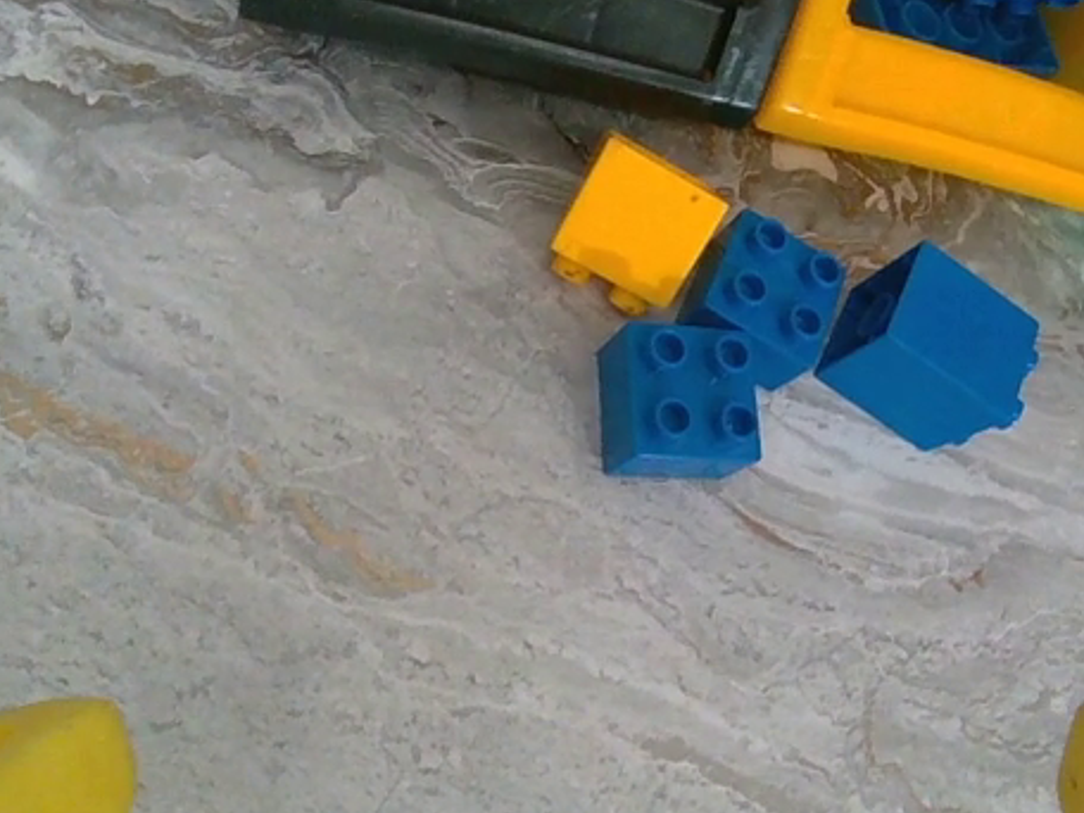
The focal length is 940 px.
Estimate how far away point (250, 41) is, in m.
0.22
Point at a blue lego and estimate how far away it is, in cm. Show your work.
Location: (933, 353)
Edges: (886, 423), (985, 283)
Apparent size = sqrt((985 - 886)^2 + (423 - 283)^2) = 171 px
Physical size ≈ 4.3 cm
Distance = focal length * physical size / apparent size = 940 * 4.3 / 171 = 23.6 cm
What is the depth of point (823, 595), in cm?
22.8
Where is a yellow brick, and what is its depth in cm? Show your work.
Location: (643, 222)
Edges: (576, 197), (694, 264)
Apparent size = sqrt((694 - 576)^2 + (264 - 197)^2) = 136 px
Physical size ≈ 3.1 cm
Distance = focal length * physical size / apparent size = 940 * 3.1 / 136 = 21.4 cm
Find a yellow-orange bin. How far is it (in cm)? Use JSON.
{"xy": [1080, 141], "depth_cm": 25.1}
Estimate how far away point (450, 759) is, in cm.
18.8
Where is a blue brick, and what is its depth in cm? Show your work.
Location: (673, 383)
Edges: (600, 400), (754, 400)
Apparent size = 754 - 600 = 154 px
Physical size ≈ 3.5 cm
Distance = focal length * physical size / apparent size = 940 * 3.5 / 154 = 21.4 cm
